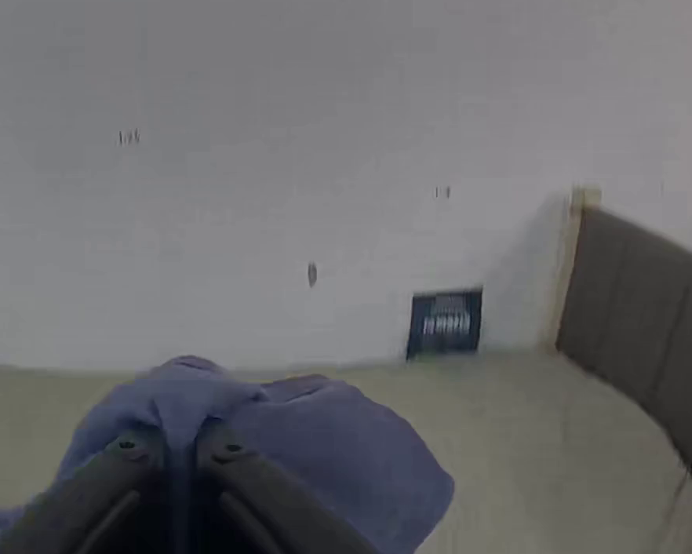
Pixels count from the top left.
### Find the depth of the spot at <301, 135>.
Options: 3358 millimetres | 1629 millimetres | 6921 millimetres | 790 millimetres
790 millimetres

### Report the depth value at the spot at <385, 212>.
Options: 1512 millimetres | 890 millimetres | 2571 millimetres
890 millimetres

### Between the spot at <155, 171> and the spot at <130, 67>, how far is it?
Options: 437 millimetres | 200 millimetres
200 millimetres

